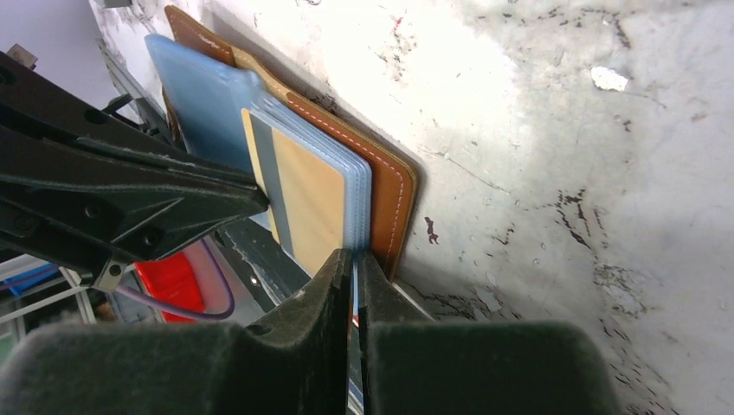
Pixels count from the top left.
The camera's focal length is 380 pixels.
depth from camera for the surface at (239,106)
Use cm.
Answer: roughly 14.5 centimeters
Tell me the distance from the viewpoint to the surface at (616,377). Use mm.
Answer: roughly 86 millimeters
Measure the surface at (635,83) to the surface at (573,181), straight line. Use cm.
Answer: roughly 2.1 centimeters
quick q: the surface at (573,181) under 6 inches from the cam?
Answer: yes
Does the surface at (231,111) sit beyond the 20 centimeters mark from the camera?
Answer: no
